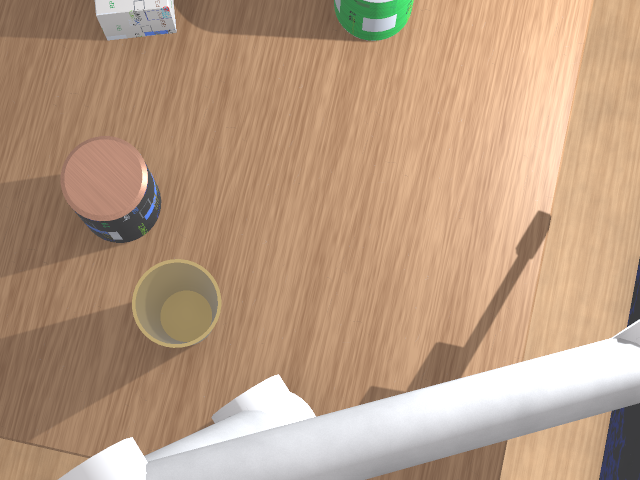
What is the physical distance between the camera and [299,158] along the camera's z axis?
49.90 inches

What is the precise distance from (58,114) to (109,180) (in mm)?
156

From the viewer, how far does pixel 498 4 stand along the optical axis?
1295mm

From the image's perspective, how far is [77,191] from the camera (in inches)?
45.22

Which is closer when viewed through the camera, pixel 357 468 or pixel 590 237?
pixel 357 468

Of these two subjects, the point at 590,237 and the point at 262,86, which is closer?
the point at 262,86

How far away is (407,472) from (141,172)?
355mm

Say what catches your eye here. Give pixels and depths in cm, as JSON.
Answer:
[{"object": "cup", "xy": [176, 303], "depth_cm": 123.8}]

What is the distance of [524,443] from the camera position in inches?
74.83

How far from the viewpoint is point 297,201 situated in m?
1.260

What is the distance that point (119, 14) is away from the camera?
122.4cm

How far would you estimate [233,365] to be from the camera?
123.2 centimetres

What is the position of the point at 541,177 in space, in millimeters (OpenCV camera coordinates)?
(205, -58, 1264)

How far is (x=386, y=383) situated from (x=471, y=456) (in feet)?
0.326

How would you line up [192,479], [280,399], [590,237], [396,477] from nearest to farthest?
[192,479] < [280,399] < [396,477] < [590,237]

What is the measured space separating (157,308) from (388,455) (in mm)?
373

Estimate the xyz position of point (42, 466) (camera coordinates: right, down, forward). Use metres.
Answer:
(-0.385, 0.314, 1.894)

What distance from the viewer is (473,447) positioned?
942mm
